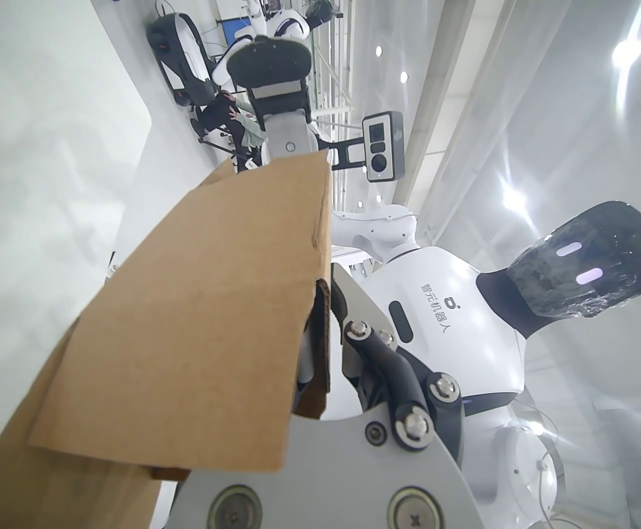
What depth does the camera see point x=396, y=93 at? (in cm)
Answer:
That's 497.0 cm.
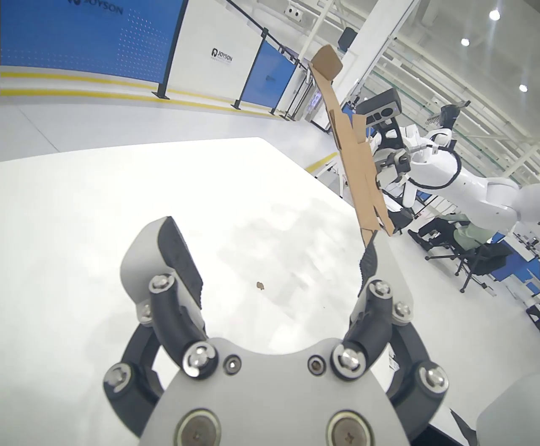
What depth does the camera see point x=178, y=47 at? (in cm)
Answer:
That's 191.2 cm.
